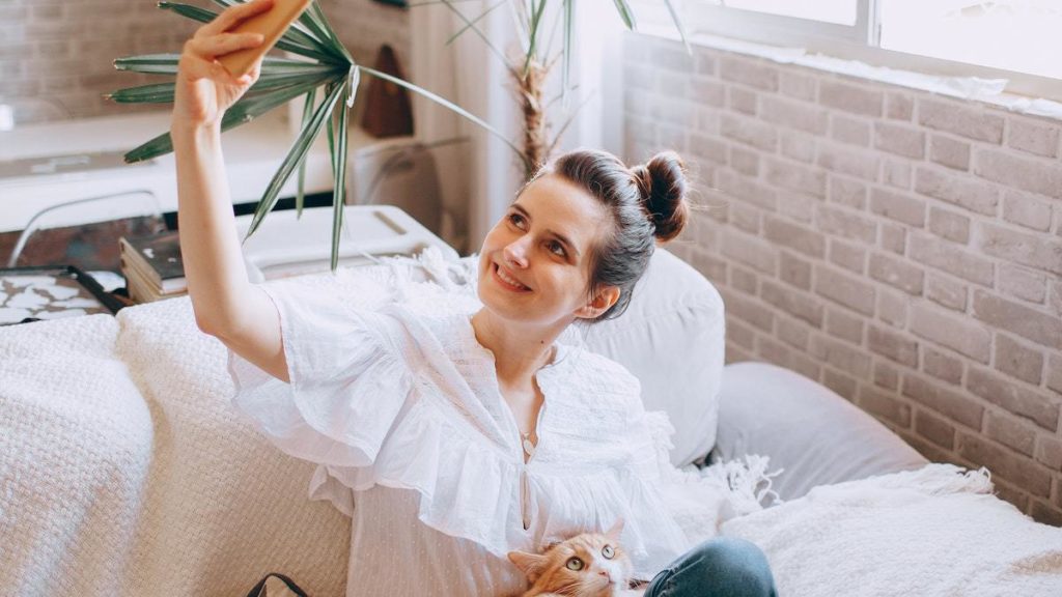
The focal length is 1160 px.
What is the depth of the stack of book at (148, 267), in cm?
225.6
